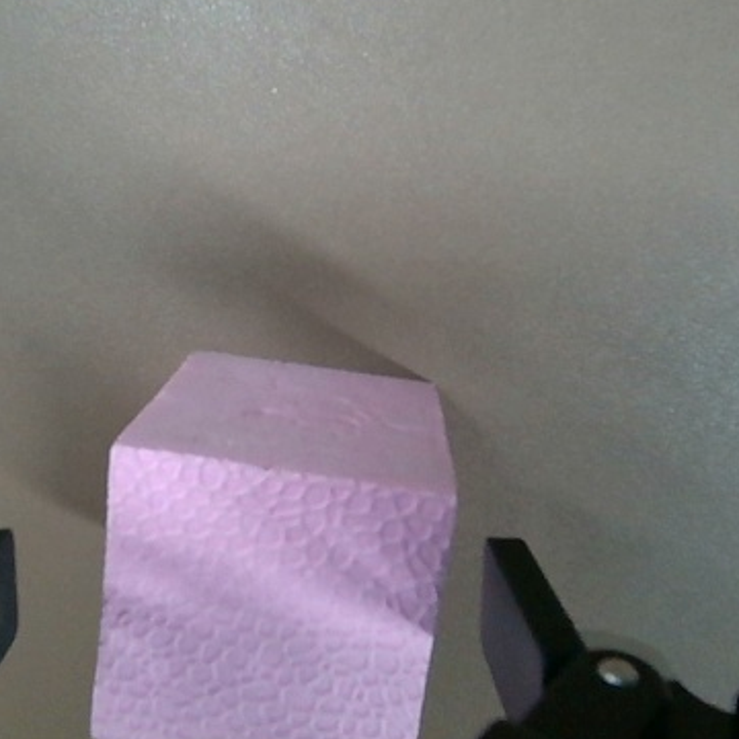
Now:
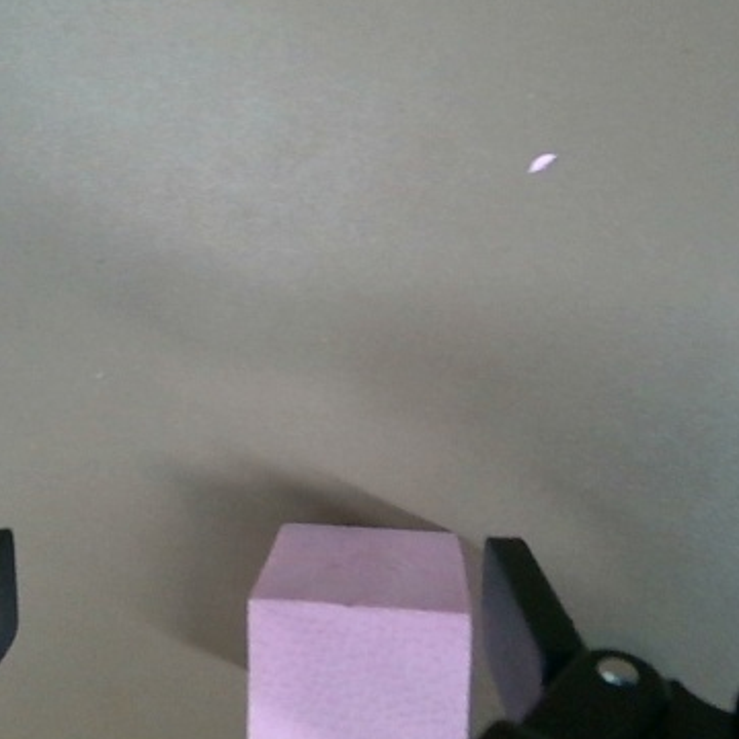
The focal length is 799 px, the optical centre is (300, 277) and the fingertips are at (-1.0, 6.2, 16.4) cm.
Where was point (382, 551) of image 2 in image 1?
[329, 397]
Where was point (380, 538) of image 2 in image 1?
[328, 381]
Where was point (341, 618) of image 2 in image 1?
[258, 482]
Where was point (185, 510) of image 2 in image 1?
[58, 322]
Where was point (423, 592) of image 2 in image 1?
[384, 457]
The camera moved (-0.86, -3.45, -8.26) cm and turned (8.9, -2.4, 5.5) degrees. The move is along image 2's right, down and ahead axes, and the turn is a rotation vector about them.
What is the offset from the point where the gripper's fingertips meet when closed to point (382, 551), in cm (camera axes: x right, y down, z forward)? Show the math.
Same point in image 1: (329, 397)
Lens distortion: small
With the camera's turn undone = (329, 397) rotated by (-8.9, 2.4, -5.5) degrees = (382, 523)
Shift in y = 523 - 551 = -28 px
Pixels from centre = 523 - 277 = 246 px
Depth = (focal length * move down - pixels from centre * move ahead) / shift = (799 * (-3.45) - 246 * (-8.26)) / (-28) = (-2756.55 - (-2031.96)) / (-28) = -724.59 / (-28) = 25.9 cm
Right of the camera = (x - centre x) * depth / focal length = (382 - 300) * 25.9 / 799 = 2.7 cm
Down from the camera = (y - centre y) * depth / focal length = (551 - 277) * 25.9 / 799 = 8.9 cm
From the fingertips = (right, down, depth) - fingertips = (2.7, 8.9, 25.9) - (-1.0, 6.2, 16.4) = (3.7, 2.7, 9.5) cm
Between the fingers? no
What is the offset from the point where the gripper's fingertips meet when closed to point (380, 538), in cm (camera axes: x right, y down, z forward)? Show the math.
Same point in image 1: (328, 381)
Lens distortion: small
With the camera's turn undone = (328, 381) rotated by (-8.9, 2.4, -5.5) degrees = (379, 506)
Shift in y = 506 - 538 = -32 px
Pixels from centre = 506 - 277 = 229 px
Depth = (focal length * move down - pixels from centre * move ahead) / shift = (799 * (-3.45) - 229 * (-8.26)) / (-32) = (-2756.55 - (-1891.54)) / (-32) = -865.01 / (-32) = 27.0 cm
Right of the camera = (x - centre x) * depth / focal length = (380 - 300) * 27.0 / 799 = 2.7 cm
Down from the camera = (y - centre y) * depth / focal length = (538 - 277) * 27.0 / 799 = 8.8 cm
From the fingertips = (right, down, depth) - fingertips = (2.7, 8.8, 27.0) - (-1.0, 6.2, 16.4) = (3.7, 2.6, 10.6) cm
Between the fingers? no
